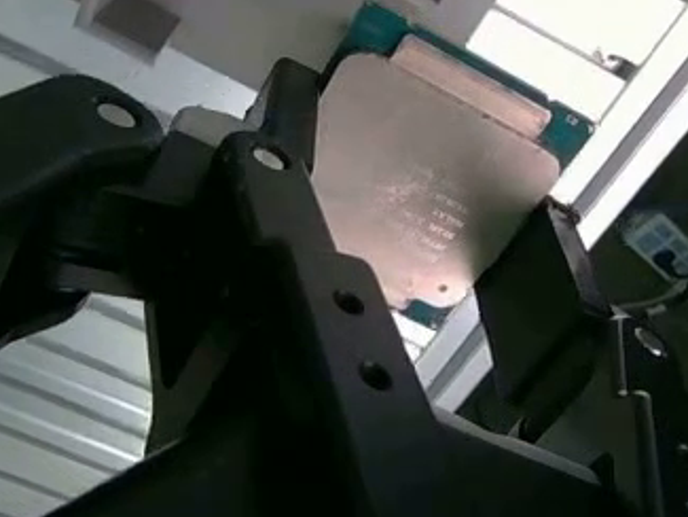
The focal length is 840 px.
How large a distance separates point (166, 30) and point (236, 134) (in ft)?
0.780

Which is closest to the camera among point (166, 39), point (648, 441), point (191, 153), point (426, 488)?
point (426, 488)

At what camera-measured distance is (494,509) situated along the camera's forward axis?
0.266ft

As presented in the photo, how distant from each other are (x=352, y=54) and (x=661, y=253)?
1308mm

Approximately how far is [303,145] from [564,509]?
6.1cm

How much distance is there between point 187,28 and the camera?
13.61 inches

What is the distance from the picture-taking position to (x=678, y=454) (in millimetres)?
93

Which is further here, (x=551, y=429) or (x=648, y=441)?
(x=551, y=429)

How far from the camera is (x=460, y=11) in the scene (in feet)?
1.091

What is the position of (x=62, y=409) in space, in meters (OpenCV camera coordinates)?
(-0.162, 0.087, 0.491)

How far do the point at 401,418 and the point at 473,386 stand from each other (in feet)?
1.282

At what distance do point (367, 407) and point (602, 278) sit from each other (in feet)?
4.551

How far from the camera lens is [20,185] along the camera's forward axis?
0.278 feet

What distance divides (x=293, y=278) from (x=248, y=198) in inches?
0.60

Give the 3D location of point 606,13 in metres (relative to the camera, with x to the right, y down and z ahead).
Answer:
(0.108, -0.100, 0.335)

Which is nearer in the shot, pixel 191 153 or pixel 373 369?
pixel 373 369

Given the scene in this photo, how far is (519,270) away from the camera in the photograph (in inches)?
5.71

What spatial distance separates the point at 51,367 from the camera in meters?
0.473

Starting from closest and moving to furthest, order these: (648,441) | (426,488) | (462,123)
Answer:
1. (426,488)
2. (648,441)
3. (462,123)

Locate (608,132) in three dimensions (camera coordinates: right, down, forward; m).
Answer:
(0.117, -0.056, 0.366)

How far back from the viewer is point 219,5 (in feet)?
1.110

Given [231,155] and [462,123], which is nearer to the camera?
[231,155]

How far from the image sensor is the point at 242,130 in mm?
122
